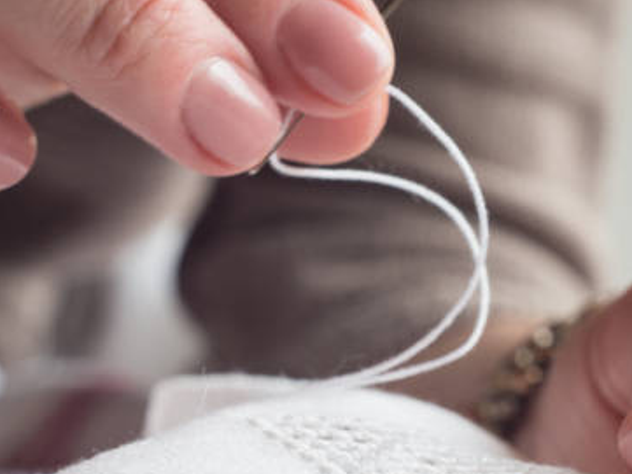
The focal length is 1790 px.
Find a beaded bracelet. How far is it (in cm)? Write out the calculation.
Pixel: (524, 375)
Opposite edges: (484, 425), (594, 301)
Apparent size = sqrt((594 - 484)^2 + (425 - 301)^2) = 166 px
True size ≈ 2.6 cm
Depth = focal length * true size / apparent size = 1790 * 2.6 / 166 = 28.0 cm
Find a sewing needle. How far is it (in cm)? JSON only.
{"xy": [386, 14], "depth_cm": 23.9}
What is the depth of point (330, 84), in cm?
22.3
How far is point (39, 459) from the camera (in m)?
0.33
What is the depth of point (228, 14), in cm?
22.7
